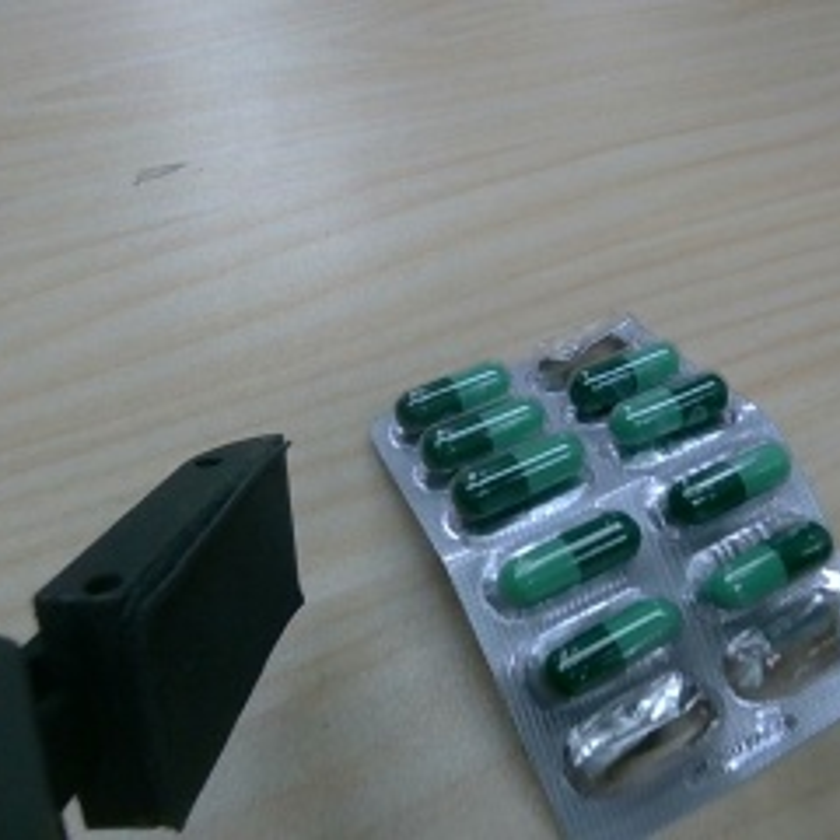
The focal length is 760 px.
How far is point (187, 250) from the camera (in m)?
0.157
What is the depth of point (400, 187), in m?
0.172
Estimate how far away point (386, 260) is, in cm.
16.0
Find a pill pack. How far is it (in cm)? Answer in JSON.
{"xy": [600, 481], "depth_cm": 12.3}
